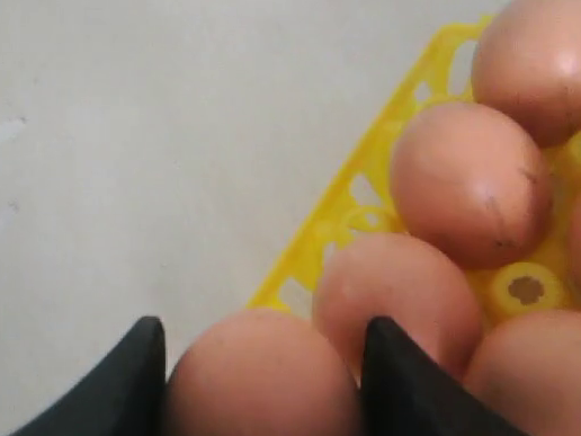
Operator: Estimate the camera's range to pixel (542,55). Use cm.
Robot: 15.4 centimetres.
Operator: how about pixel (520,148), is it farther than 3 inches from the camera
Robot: Yes.
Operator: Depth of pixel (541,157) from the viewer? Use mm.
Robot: 149 millimetres.
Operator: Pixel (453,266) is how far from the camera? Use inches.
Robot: 5.6 inches.
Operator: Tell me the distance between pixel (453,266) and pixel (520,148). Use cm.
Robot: 3.5 centimetres.
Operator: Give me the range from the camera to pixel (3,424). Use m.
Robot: 0.233 metres.
